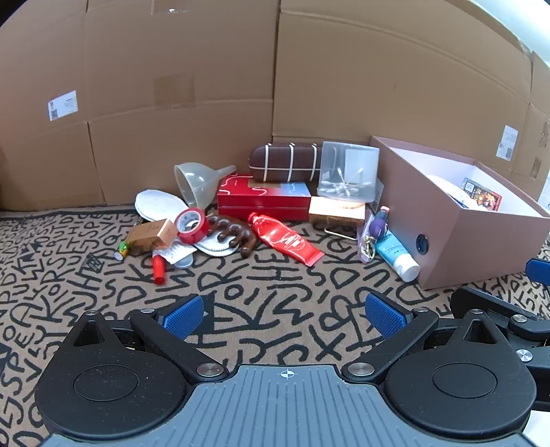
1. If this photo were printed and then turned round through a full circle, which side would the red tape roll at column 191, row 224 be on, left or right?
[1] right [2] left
[2]
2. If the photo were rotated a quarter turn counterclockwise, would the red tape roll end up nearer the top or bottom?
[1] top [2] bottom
[2]
